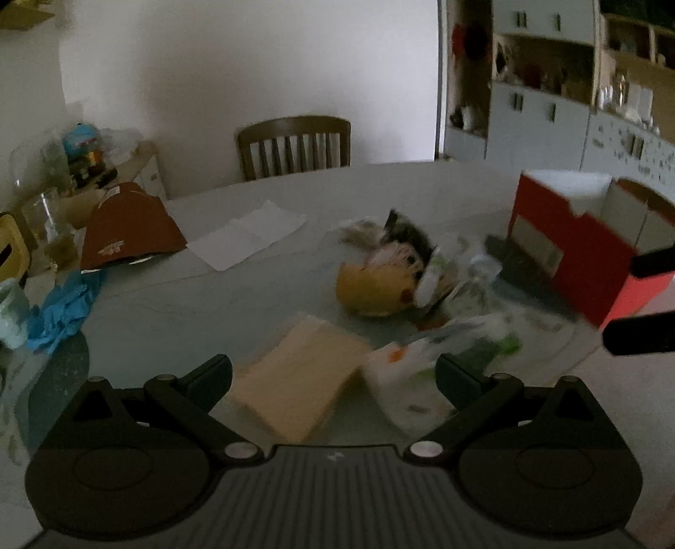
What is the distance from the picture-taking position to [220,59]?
3.058 ft

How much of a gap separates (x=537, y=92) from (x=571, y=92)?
286 millimetres

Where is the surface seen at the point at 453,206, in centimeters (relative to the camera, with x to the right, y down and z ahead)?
(21.5, -13.4, 53.4)

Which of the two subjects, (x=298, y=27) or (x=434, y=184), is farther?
(x=298, y=27)

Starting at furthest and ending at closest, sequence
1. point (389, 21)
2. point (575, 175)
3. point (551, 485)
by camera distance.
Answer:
point (389, 21)
point (575, 175)
point (551, 485)

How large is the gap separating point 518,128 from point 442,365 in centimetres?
267.4

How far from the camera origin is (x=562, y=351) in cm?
26.5

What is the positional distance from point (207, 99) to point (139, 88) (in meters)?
0.29

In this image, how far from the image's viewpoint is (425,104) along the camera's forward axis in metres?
1.33

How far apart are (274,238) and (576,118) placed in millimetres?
2268

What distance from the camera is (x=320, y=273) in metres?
0.39

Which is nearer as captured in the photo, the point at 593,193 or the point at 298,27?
the point at 593,193

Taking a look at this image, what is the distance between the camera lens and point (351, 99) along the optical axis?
1.21 m

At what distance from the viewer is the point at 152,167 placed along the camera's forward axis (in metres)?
0.97

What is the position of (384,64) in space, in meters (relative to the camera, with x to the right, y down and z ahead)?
(0.223, -0.954, 1.150)

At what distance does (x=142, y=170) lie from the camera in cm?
84.6

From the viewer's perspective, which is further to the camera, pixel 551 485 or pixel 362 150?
pixel 362 150

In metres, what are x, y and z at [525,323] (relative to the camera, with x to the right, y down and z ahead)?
(0.211, 0.047, 0.302)

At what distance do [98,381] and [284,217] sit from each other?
0.45 metres

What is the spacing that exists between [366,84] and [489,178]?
84.5cm

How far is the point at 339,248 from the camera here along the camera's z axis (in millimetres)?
432

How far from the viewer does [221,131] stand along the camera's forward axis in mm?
1110

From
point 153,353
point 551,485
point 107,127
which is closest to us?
point 551,485
